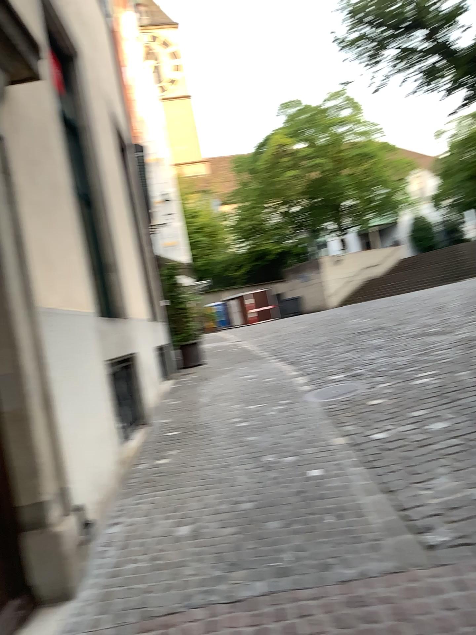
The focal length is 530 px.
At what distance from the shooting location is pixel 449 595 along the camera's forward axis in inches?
86.3

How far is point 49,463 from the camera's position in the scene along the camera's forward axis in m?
2.84

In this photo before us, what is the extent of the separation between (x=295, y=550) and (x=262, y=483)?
988 millimetres

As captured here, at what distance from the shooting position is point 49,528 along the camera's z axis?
107 inches

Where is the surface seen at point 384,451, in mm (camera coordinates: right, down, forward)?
(1077, 1005, 3928)

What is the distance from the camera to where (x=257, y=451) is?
4469mm

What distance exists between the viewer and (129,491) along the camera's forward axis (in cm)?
412

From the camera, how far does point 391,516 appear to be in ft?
9.63

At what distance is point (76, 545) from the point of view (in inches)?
111

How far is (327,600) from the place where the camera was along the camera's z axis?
2.31 m

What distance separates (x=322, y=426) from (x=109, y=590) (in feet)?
8.45

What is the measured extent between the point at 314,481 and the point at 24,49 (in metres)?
3.25

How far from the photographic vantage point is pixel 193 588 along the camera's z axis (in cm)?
261

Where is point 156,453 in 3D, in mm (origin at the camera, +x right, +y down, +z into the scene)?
(-778, 1300, 4988)

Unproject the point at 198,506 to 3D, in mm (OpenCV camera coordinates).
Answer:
(-273, 1280, 3568)
